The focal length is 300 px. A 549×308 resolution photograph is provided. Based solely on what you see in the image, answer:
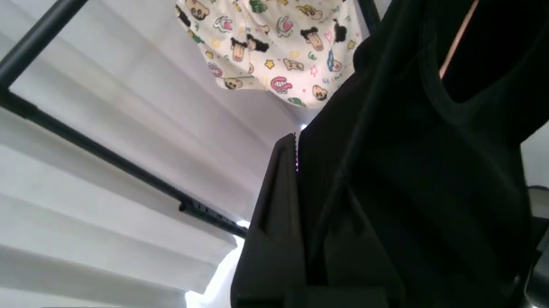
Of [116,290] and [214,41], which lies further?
[116,290]

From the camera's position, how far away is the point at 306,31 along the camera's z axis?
63.8cm

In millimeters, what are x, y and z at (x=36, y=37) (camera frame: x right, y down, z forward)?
(-334, -164, 400)

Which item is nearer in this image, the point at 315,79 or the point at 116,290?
the point at 315,79

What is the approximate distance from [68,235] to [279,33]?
0.988 m

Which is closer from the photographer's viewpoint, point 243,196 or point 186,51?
point 186,51

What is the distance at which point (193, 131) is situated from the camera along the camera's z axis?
116.3cm

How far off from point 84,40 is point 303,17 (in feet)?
2.079

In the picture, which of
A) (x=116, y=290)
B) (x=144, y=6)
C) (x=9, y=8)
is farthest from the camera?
(x=116, y=290)

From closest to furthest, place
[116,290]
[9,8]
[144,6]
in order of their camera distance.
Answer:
[9,8], [144,6], [116,290]

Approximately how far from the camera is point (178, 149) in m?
1.158

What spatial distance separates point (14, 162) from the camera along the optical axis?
82.7cm

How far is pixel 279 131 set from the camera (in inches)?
56.90

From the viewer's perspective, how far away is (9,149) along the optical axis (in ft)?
2.629

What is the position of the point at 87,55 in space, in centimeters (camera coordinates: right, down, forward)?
(-54.2, -28.7, 83.2)

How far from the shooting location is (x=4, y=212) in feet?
2.816

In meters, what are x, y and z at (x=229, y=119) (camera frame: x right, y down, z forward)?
(-0.194, -0.147, 1.250)

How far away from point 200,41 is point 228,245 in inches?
43.87

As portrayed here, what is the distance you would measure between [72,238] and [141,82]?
1.993 ft

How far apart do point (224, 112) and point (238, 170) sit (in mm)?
316

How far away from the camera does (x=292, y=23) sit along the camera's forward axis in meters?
0.623

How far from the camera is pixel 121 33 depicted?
0.866 metres

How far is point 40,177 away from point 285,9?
879 millimetres
